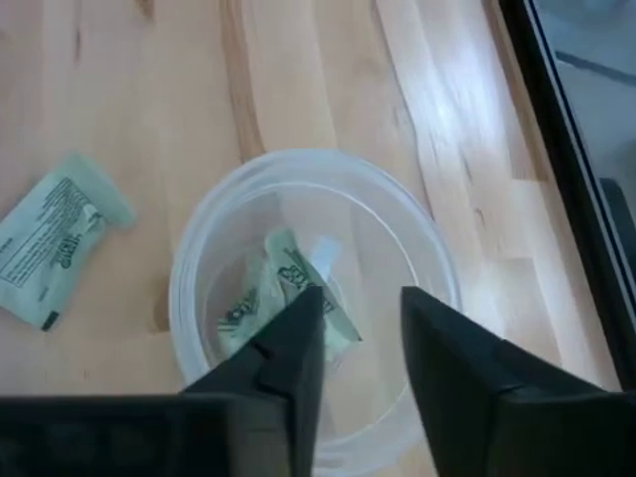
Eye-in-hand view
Pick the nearer of the spot at 484,192 and the spot at 626,157. Reply in plain English.
The spot at 484,192, it seems.

How far back from the lens is the spot at 206,27 in cm? Reply in plain English.
The camera is 21.3 centimetres from the spot at 206,27.

please estimate depth for the spot at 504,374
Give it in cm. Reply in plain English.
Roughly 6.3 centimetres from the viewpoint.

